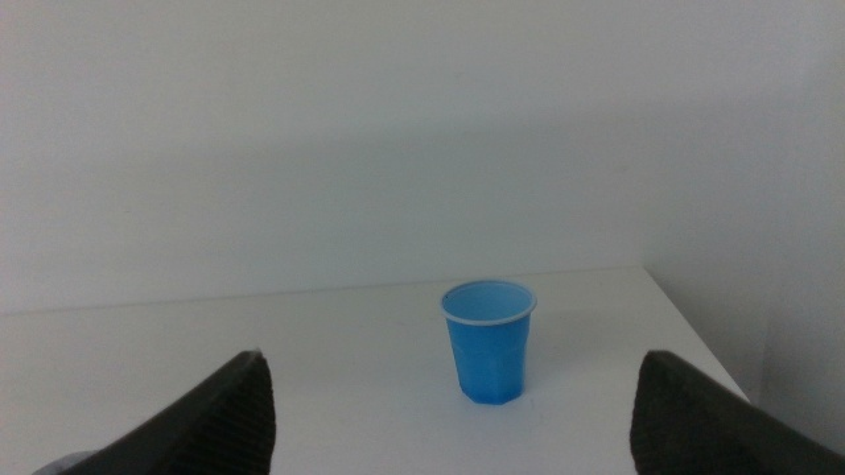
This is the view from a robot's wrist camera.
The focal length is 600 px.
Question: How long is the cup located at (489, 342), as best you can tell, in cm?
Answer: 9.2 cm

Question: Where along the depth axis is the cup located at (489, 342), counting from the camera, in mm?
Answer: 410 mm

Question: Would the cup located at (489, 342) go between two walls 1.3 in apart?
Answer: No

